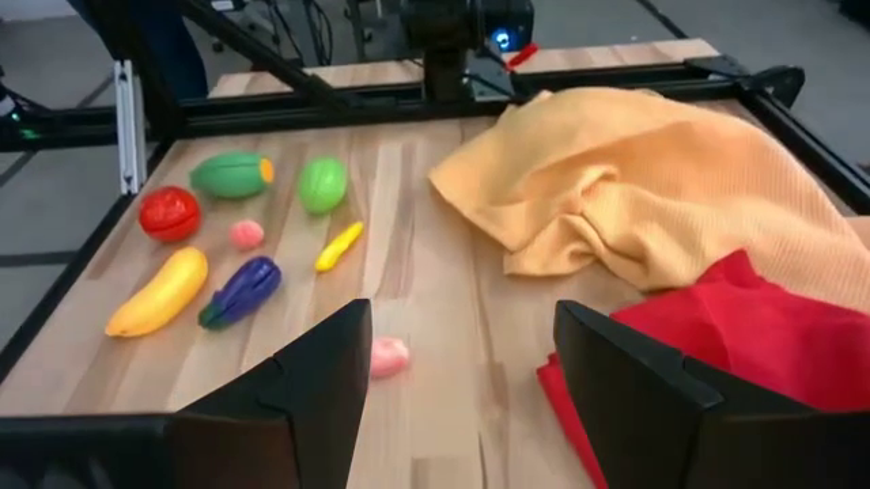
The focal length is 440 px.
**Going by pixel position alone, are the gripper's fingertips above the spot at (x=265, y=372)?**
Yes.

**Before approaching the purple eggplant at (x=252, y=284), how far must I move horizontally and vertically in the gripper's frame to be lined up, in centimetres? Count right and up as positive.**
[-16, -10]

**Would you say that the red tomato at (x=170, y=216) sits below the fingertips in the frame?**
No.

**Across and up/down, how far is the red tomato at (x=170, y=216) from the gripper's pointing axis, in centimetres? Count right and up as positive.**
[-25, -7]

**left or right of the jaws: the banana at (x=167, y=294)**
left

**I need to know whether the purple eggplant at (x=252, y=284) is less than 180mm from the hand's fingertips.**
No.

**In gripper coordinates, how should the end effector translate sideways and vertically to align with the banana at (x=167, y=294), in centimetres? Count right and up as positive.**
[-22, -11]

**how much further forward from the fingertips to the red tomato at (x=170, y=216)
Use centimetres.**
29

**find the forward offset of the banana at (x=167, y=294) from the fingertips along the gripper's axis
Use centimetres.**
22

